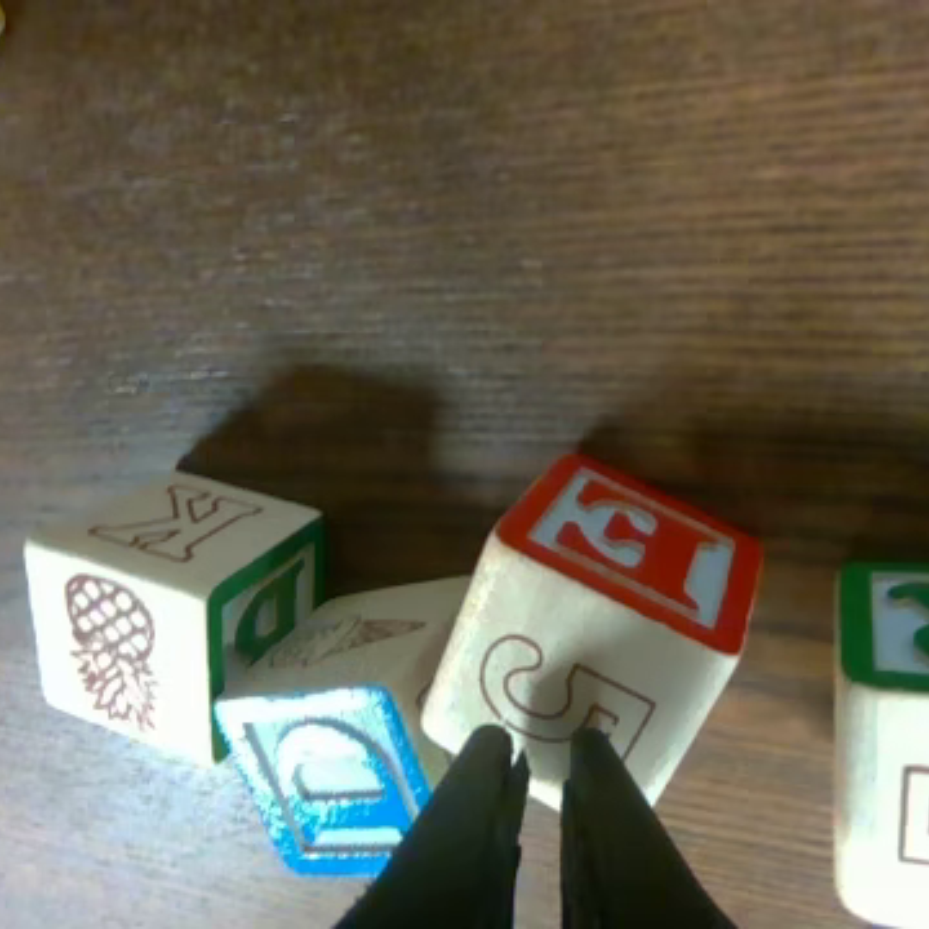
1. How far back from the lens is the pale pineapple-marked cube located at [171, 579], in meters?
0.110
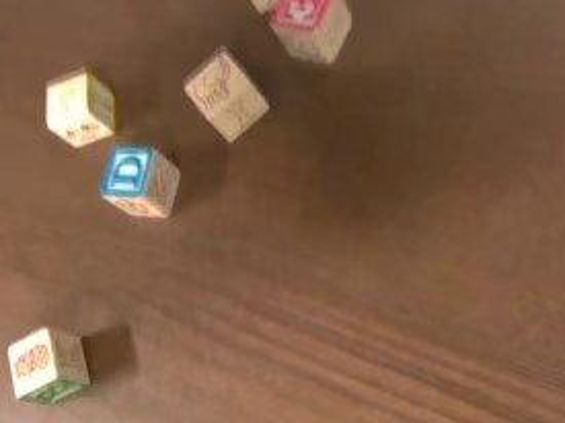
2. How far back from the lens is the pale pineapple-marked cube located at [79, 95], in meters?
0.407
